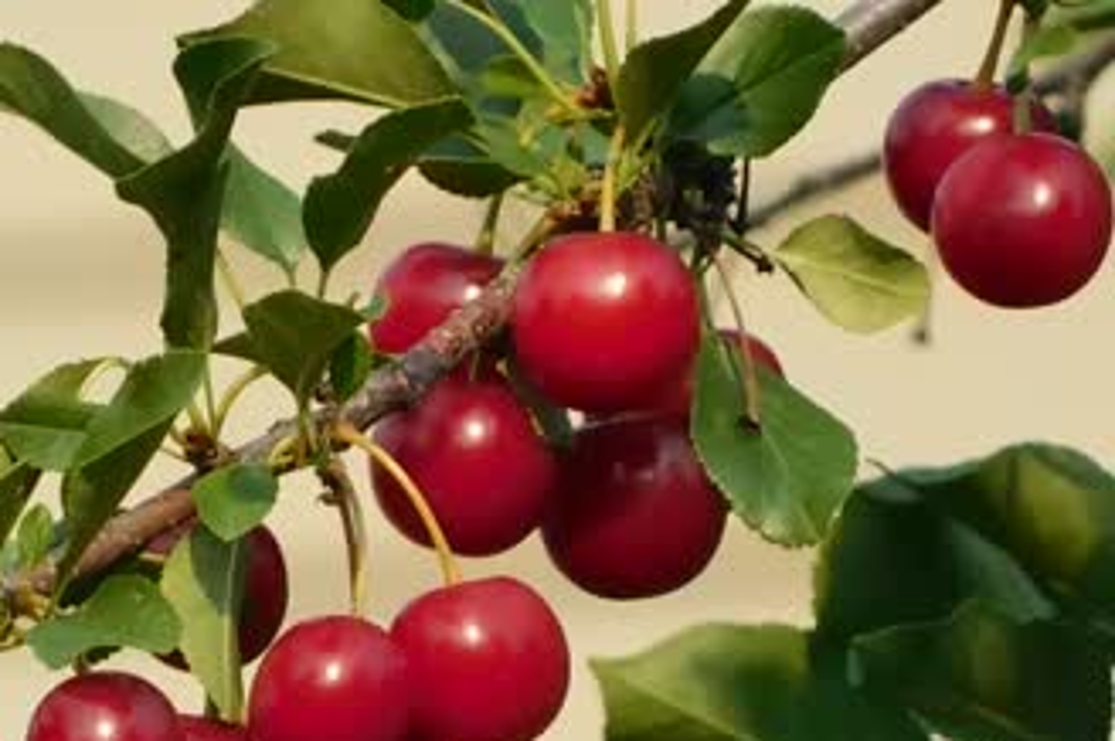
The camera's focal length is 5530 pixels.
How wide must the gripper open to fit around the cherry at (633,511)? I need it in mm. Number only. 20
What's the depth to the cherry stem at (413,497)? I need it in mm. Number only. 591
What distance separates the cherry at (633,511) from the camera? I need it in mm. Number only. 598
